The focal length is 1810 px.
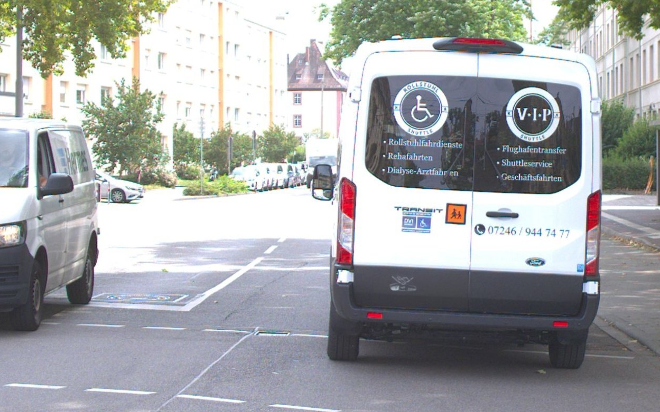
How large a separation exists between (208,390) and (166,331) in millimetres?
4508

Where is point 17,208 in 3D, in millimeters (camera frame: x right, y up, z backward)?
(-2783, -21, -16240)

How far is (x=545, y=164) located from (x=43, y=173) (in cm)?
670

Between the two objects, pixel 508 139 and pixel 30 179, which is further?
pixel 30 179

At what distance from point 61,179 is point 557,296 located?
649 centimetres

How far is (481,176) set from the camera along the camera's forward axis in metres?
12.7

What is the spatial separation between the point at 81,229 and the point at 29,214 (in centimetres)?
161

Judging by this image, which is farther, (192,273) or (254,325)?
(192,273)

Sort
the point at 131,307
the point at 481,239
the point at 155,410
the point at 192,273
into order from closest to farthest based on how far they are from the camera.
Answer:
the point at 155,410 < the point at 481,239 < the point at 131,307 < the point at 192,273

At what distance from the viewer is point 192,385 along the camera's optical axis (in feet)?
40.5

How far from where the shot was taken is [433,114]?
41.6 feet

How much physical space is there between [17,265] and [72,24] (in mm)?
49955

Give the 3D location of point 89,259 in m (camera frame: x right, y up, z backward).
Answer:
(-2.44, -0.54, -18.47)

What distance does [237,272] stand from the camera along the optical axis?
26.0m

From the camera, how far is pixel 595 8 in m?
44.7

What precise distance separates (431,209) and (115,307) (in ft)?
23.7

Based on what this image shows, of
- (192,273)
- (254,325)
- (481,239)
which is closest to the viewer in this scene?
(481,239)

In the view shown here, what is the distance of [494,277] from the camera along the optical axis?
12627mm

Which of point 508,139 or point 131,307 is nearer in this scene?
point 508,139

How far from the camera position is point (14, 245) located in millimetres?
16010

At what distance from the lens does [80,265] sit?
17.8 m

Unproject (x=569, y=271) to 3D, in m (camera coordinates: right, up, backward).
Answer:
(1.67, -0.46, -12.64)

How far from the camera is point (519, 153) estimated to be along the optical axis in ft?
41.4
